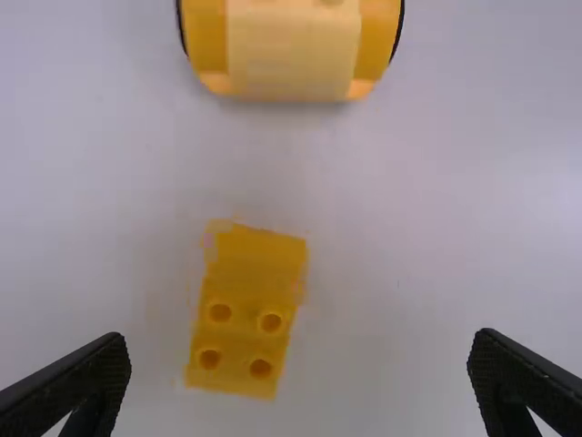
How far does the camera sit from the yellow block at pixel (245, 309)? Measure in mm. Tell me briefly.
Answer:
The distance between the lens and the yellow block at pixel (245, 309) is 109 millimeters.
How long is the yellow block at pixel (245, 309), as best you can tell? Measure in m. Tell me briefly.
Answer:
Measured along its longest side, the yellow block at pixel (245, 309) is about 0.055 meters.
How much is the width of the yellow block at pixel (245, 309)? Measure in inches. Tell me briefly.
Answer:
The estimated width of the yellow block at pixel (245, 309) is 1.2 inches.
